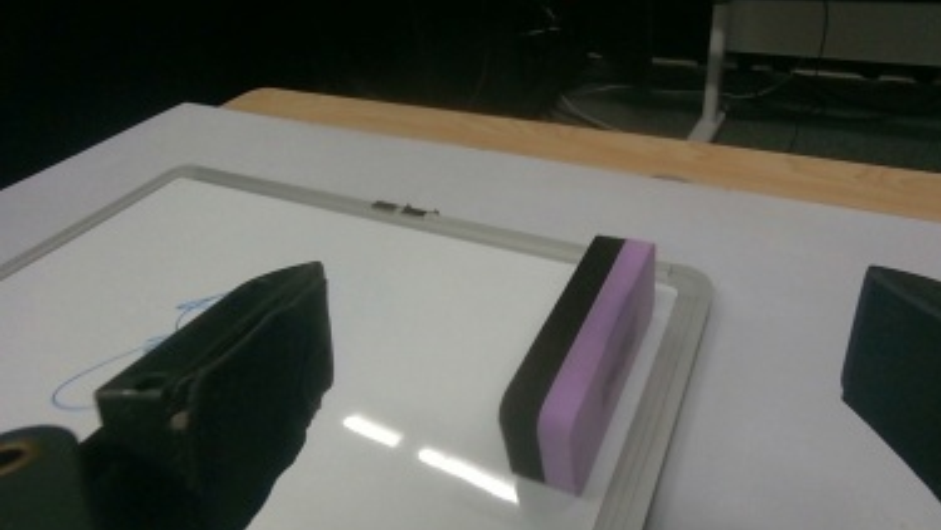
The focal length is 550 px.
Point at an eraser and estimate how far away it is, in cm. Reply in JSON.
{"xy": [565, 385], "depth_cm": 19.4}
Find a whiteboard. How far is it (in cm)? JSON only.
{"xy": [400, 488], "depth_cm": 22.4}
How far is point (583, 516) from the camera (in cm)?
20.8
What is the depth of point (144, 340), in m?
0.306
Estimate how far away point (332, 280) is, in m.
0.332
